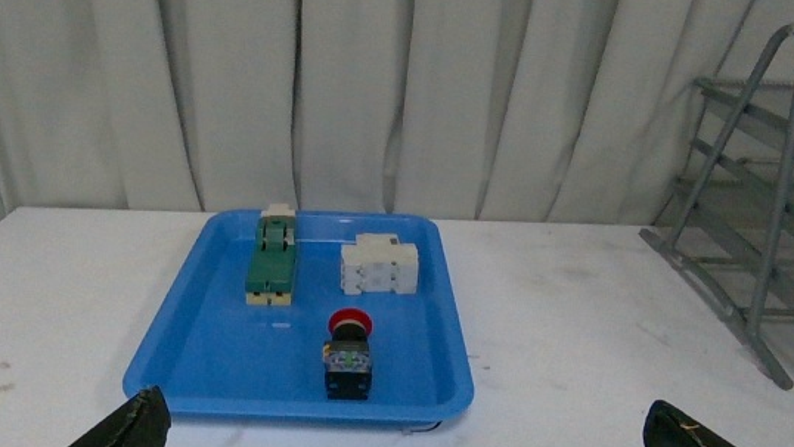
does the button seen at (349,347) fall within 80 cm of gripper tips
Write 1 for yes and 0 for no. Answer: 1
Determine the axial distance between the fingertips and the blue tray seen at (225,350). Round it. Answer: 0.34 m
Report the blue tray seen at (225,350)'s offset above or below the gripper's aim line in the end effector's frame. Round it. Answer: 0.25 m down
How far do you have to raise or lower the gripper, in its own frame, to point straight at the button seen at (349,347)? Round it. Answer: 0.22 m down
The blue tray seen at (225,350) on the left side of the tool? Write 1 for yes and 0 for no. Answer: 1
